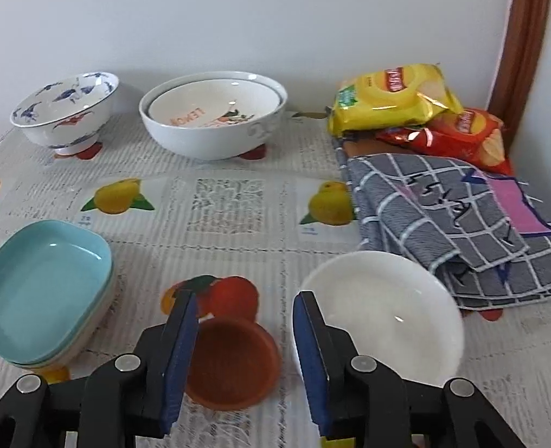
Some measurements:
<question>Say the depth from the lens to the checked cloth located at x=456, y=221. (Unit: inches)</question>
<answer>Looks like 12.5in.</answer>
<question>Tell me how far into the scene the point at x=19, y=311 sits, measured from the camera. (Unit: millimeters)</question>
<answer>Somewhere near 235mm.</answer>
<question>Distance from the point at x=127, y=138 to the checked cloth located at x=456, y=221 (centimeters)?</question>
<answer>Looks like 45.7cm.</answer>
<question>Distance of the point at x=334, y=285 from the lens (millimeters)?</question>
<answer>That's 239mm.</answer>
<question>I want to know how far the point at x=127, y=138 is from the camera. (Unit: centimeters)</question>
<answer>About 46.0cm.</answer>
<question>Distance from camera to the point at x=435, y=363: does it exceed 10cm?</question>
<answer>yes</answer>
